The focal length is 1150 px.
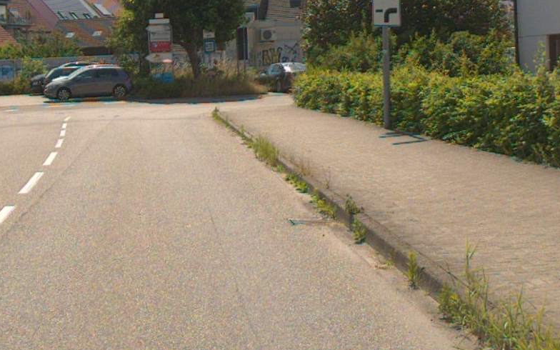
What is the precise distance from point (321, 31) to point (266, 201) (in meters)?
25.3

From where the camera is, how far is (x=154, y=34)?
5515cm

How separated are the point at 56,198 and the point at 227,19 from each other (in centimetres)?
4202

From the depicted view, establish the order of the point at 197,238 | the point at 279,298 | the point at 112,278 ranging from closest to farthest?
the point at 279,298 < the point at 112,278 < the point at 197,238

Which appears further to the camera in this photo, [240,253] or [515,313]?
[240,253]

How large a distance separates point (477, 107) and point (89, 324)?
1136 centimetres

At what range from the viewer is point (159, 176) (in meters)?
16.7

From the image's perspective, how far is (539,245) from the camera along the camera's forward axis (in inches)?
352

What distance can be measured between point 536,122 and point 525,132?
1.43 ft

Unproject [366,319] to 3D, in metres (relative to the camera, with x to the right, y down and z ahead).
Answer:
(0.52, 0.84, 7.29)

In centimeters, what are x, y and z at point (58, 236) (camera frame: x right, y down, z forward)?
(-207, 55, 1077)

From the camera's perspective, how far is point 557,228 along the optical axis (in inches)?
373

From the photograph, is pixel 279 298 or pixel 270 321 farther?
pixel 279 298

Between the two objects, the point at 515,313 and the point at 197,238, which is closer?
the point at 515,313

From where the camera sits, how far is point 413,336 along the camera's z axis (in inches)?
272

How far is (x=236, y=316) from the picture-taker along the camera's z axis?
7330mm

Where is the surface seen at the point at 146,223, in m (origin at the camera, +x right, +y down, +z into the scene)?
(-1.35, 0.47, 11.67)

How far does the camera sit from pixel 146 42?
187ft

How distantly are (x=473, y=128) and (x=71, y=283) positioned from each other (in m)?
10.8

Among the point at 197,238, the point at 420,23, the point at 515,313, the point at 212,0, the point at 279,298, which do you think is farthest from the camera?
the point at 212,0

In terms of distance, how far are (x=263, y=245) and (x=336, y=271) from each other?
4.93ft

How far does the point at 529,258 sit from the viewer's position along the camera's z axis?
8.40 metres

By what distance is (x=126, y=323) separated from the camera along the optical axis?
707 cm
